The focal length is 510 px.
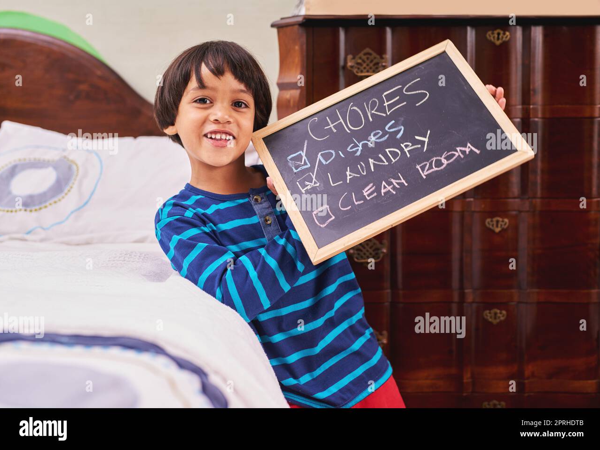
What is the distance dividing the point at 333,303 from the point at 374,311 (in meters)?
0.55

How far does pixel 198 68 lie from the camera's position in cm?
93

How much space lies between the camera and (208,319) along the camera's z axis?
751 millimetres

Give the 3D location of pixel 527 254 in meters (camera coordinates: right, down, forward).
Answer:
(0.67, 0.09, 1.51)

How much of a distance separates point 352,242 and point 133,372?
0.43 m

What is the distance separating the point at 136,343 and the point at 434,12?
1218mm

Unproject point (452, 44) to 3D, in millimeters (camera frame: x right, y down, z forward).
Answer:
(300, -356, 1009)

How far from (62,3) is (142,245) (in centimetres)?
131

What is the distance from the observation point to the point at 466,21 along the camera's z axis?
143 centimetres

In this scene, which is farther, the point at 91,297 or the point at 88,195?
the point at 88,195

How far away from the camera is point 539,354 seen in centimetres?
154

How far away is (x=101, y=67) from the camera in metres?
2.04

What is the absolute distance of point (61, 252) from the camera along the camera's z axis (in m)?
1.22

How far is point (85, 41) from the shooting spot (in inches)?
82.5

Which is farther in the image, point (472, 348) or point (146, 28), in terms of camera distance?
point (146, 28)

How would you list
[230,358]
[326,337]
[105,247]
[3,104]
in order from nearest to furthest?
1. [230,358]
2. [326,337]
3. [105,247]
4. [3,104]

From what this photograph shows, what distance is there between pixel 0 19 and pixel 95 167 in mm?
1006

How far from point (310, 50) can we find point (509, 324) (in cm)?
100

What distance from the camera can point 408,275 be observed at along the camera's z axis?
1518mm

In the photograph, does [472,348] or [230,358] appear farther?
[472,348]

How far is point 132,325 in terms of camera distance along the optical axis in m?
0.67

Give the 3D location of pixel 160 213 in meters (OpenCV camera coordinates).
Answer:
(-0.27, -0.02, 0.98)

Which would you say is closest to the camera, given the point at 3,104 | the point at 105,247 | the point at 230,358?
the point at 230,358
